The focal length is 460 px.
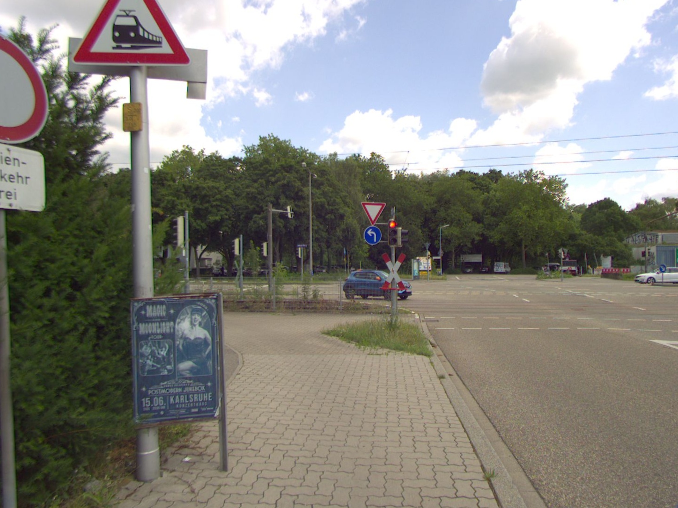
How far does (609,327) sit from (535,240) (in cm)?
7313

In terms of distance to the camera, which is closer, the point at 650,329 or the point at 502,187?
the point at 650,329

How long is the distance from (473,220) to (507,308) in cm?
6079

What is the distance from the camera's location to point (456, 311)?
55.7 ft

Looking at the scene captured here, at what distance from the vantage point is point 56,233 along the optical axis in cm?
311

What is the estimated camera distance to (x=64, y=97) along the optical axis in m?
3.09

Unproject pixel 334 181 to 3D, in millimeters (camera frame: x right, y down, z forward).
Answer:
(-655, -8887, 59272)

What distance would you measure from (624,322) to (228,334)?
10656 millimetres

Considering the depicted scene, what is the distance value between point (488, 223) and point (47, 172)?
82430 millimetres

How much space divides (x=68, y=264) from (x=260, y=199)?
5006 cm

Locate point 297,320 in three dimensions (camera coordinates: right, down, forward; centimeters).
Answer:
(-131, 197, 1433)

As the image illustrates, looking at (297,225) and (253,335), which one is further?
(297,225)

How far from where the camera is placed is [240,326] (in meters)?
12.5

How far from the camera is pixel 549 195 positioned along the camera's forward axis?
251ft

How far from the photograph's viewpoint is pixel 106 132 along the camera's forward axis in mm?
3736

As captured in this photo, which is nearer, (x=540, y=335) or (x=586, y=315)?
(x=540, y=335)

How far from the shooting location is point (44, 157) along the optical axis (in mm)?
2815

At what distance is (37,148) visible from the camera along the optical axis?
277cm

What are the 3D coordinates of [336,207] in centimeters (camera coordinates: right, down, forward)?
(-29, -561, 5859)

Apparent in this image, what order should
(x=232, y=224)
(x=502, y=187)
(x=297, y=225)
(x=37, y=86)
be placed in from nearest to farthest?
(x=37, y=86) < (x=297, y=225) < (x=232, y=224) < (x=502, y=187)

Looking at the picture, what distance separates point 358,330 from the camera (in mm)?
9988

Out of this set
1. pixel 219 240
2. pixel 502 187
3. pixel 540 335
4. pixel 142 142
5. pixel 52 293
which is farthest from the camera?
pixel 502 187

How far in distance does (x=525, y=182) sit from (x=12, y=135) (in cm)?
8303
